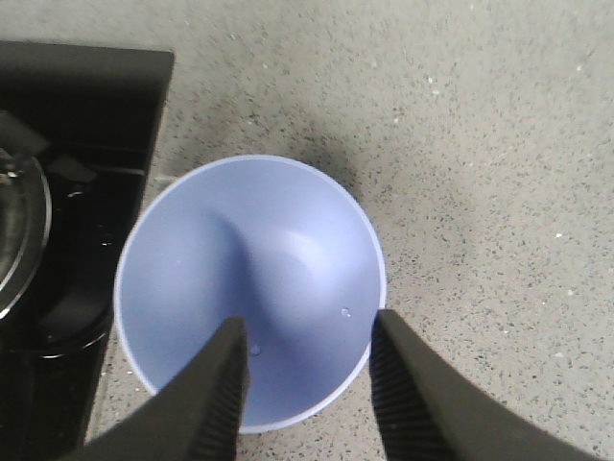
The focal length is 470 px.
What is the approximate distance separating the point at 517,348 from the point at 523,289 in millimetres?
38

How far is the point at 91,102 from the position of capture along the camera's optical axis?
37.8 centimetres

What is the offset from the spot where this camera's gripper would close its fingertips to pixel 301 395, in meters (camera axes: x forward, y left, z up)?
(0.140, 0.006, -0.063)

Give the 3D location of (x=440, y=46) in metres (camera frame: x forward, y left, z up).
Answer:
(0.364, -0.100, 0.134)

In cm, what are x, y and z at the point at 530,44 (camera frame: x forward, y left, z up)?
(35.7, -16.5, 13.2)

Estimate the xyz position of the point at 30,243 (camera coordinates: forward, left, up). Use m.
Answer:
(0.339, 0.200, -0.016)

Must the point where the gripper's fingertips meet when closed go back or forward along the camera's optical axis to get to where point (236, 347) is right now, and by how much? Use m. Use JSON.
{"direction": "back", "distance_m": 0.019}

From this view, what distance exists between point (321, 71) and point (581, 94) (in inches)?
7.50

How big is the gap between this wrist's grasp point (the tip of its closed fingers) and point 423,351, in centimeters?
3.3

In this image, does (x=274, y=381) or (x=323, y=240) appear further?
(x=323, y=240)

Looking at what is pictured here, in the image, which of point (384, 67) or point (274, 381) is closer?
point (274, 381)

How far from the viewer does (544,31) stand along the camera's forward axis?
0.359 metres

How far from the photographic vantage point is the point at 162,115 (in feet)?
1.220

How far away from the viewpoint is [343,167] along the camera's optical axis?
1.129ft

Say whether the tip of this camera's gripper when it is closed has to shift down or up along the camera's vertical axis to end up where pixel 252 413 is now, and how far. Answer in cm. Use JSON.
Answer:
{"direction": "down", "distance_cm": 7.1}

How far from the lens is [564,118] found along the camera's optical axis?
0.338 m

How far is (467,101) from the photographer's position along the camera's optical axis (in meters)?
0.349

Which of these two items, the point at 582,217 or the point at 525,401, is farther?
the point at 582,217

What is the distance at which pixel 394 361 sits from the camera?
0.094m

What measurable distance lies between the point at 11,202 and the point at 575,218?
39.7 centimetres

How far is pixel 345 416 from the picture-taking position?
0.297 metres

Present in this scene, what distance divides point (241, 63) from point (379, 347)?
1.050 ft

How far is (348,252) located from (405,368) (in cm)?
20.1

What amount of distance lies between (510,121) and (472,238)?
0.305 ft

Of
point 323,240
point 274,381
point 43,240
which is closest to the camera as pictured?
point 274,381

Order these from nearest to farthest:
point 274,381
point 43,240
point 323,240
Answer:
point 274,381 < point 323,240 < point 43,240

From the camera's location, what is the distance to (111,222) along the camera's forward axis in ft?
1.143
